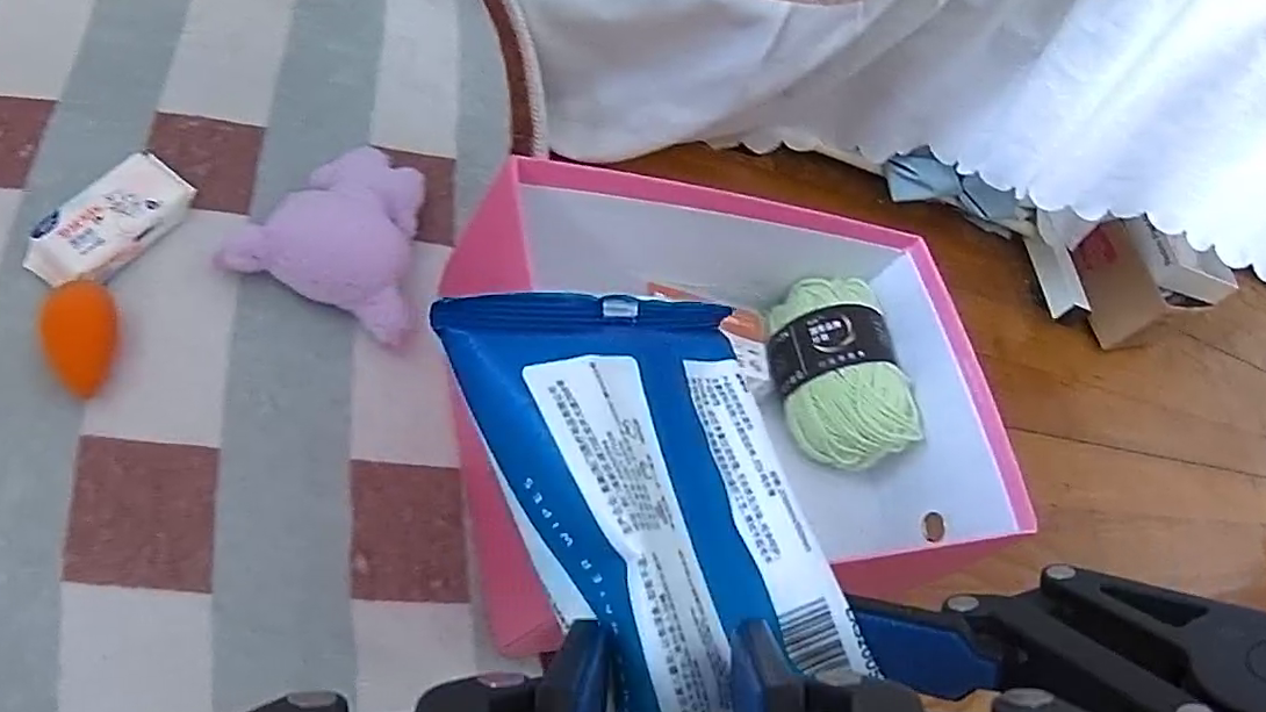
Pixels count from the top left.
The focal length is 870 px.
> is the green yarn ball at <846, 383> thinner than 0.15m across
Yes
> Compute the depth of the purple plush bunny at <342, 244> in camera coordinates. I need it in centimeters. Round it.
About 40cm
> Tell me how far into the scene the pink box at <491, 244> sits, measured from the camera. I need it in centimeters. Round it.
About 38cm
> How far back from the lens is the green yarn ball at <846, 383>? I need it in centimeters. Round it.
About 49cm
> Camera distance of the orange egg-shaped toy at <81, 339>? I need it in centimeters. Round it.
About 32cm
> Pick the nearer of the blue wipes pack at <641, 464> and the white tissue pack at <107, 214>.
The blue wipes pack
